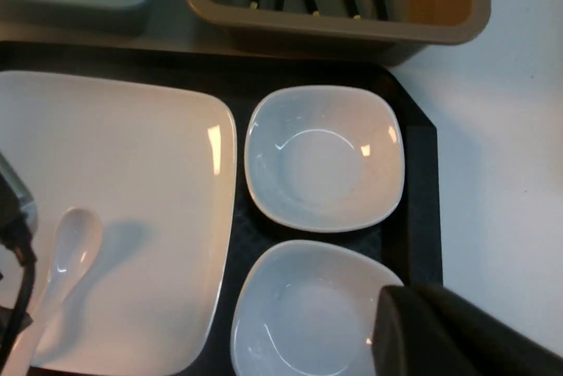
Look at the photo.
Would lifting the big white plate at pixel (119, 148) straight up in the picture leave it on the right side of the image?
No
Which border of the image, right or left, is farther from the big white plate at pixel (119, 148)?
Right
